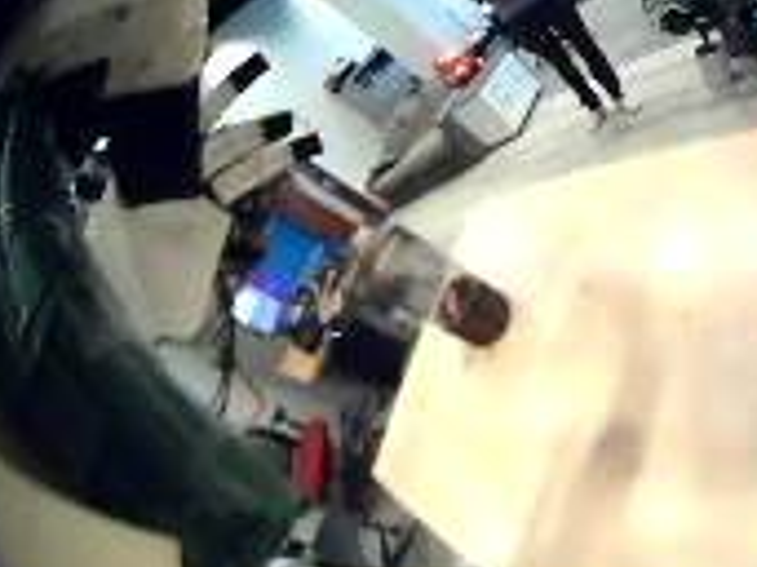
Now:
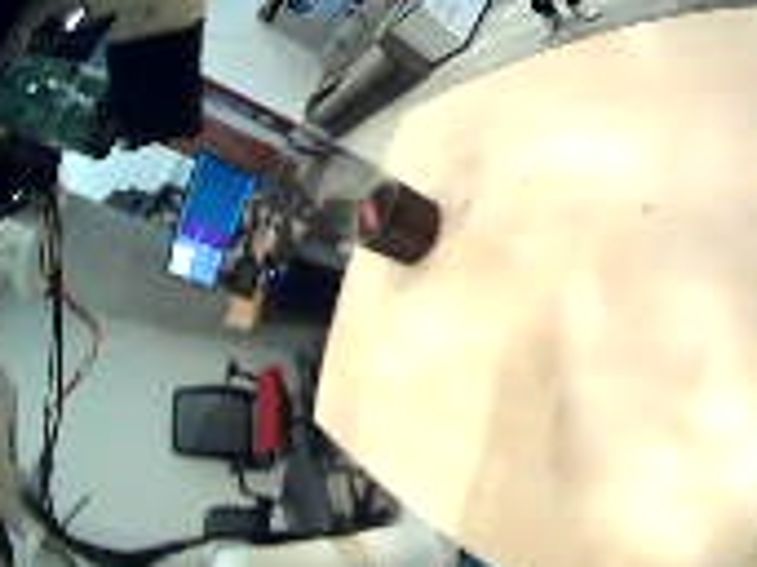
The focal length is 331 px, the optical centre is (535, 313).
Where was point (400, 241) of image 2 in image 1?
[473, 327]
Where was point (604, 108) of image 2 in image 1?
[651, 226]
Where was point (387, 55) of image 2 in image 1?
[446, 137]
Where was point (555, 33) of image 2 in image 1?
[601, 126]
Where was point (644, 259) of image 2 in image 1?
[683, 358]
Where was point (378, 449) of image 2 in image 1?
[437, 507]
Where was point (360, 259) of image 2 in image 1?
[431, 335]
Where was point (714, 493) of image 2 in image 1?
[735, 548]
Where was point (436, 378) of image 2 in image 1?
[500, 448]
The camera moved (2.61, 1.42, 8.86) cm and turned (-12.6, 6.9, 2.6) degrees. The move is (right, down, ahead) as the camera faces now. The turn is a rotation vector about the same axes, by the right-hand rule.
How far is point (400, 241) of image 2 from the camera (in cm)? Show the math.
Match in image 1: (473, 327)
Lens distortion: too large to triangulate
Depth ≈ 46.6 cm
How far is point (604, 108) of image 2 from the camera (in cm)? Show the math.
Match in image 1: (651, 226)
Lens distortion: too large to triangulate
Depth ≈ 38.1 cm
